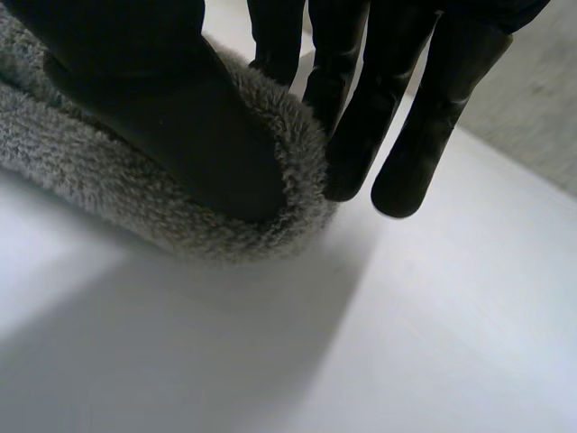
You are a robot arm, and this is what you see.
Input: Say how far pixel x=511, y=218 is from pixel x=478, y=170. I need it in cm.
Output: 13.4
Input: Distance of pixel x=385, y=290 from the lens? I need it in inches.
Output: 8.5
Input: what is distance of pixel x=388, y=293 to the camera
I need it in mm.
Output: 214
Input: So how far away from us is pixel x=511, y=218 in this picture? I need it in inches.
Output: 14.7
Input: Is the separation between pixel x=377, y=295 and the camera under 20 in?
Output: Yes
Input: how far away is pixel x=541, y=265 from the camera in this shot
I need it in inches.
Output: 12.2
